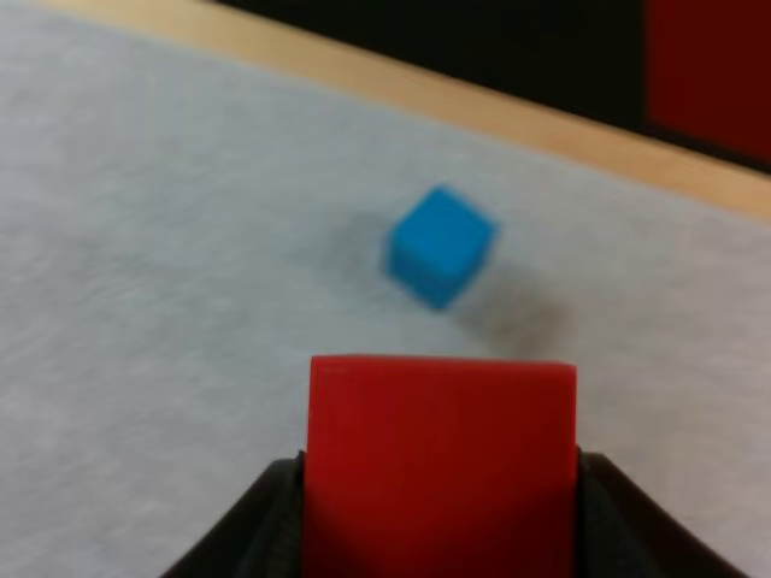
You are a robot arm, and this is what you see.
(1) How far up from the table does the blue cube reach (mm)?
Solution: ~41 mm
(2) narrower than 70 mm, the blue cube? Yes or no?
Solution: yes
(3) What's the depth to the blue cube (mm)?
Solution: ~353 mm
